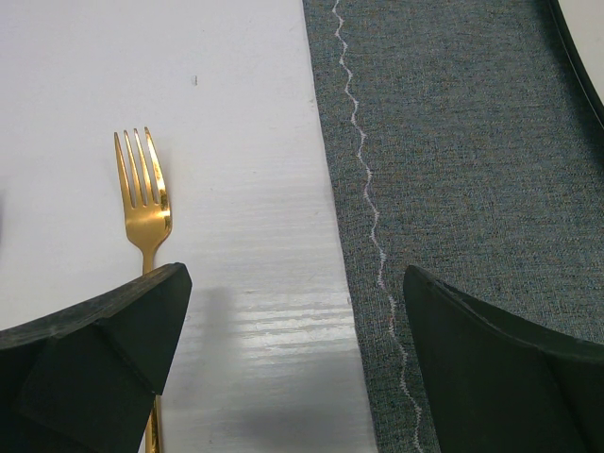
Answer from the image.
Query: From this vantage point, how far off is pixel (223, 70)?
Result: approximately 22.6 cm
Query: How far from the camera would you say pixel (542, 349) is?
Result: approximately 6.7 cm
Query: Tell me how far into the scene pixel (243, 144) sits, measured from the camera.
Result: approximately 20.7 cm
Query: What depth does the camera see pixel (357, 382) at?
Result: approximately 16.4 cm
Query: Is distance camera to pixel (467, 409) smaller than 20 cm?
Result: yes
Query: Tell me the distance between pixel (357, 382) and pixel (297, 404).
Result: approximately 2.8 cm
